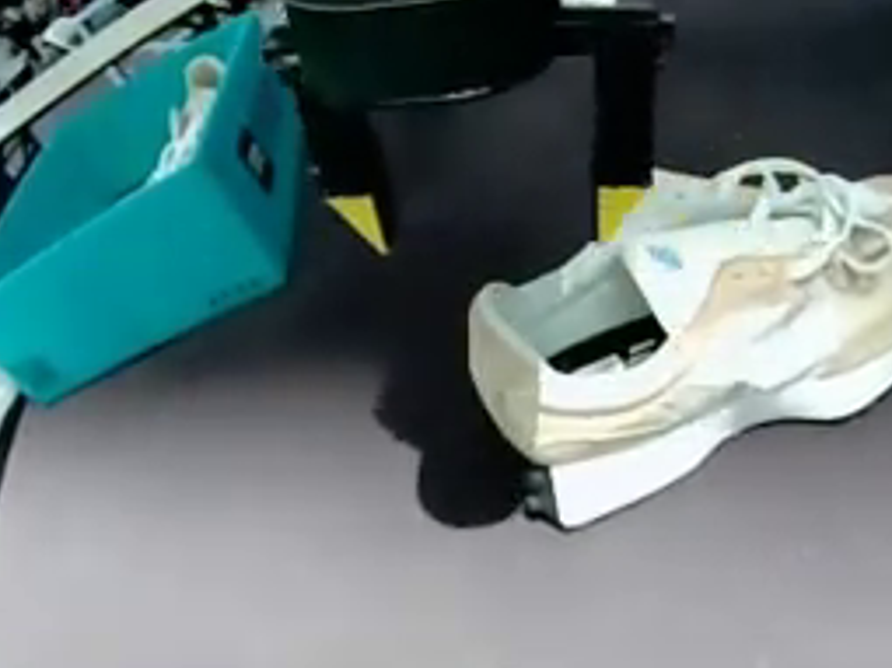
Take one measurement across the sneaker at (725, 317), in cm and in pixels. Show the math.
Actual span ≈ 13.7 cm
Opposite edges: (664, 168), (769, 424)
Apparent span = √((769 − 664)² + (424 − 168)²) = 277 px
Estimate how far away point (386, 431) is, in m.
0.458
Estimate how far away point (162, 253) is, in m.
0.535
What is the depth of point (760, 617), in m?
0.316
